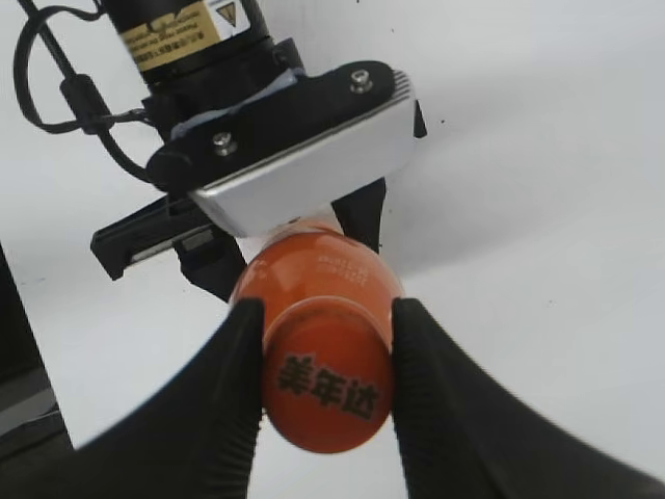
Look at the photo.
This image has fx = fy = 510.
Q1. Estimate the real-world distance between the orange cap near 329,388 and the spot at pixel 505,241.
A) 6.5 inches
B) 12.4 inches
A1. B

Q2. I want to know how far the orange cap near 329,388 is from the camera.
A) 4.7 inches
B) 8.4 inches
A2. A

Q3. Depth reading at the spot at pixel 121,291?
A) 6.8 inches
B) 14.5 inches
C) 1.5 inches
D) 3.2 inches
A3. B

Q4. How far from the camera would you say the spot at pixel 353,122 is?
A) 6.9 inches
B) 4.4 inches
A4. A

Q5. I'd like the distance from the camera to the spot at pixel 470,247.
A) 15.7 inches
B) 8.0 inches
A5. A

